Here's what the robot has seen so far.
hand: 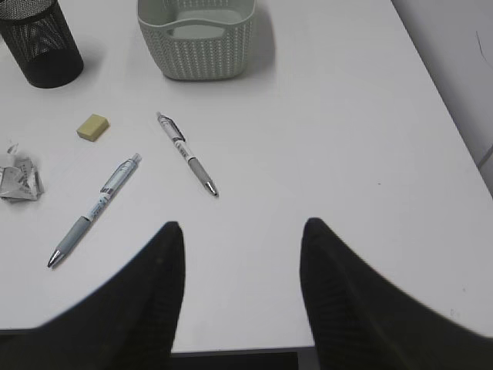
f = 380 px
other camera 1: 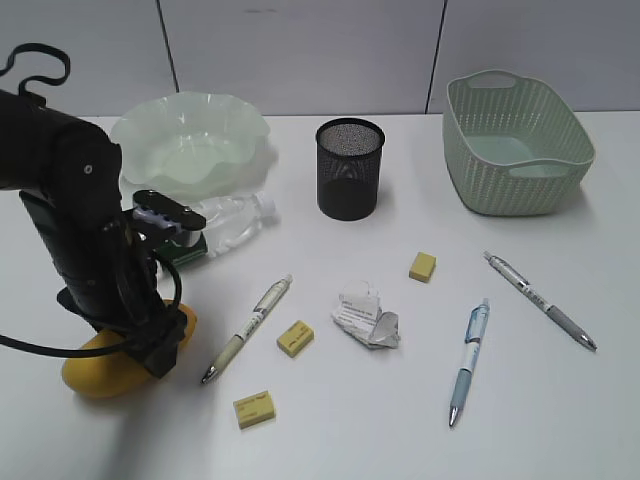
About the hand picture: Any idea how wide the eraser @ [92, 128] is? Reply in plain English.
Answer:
The breadth of the eraser @ [92, 128] is about 3.4 centimetres.
